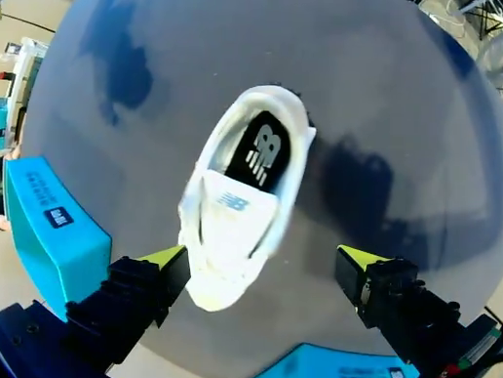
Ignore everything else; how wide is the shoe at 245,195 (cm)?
I'd estimate 9.2 cm.
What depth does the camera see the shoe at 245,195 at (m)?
Around 0.163 m.
